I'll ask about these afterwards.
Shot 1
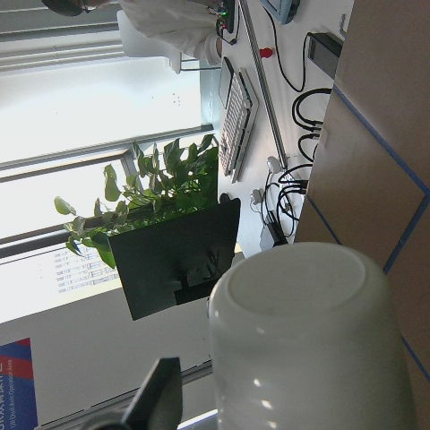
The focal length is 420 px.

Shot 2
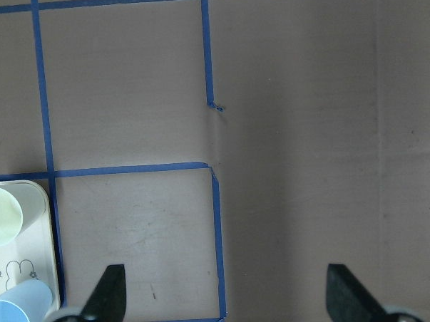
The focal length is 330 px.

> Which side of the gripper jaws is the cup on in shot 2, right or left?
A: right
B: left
B: left
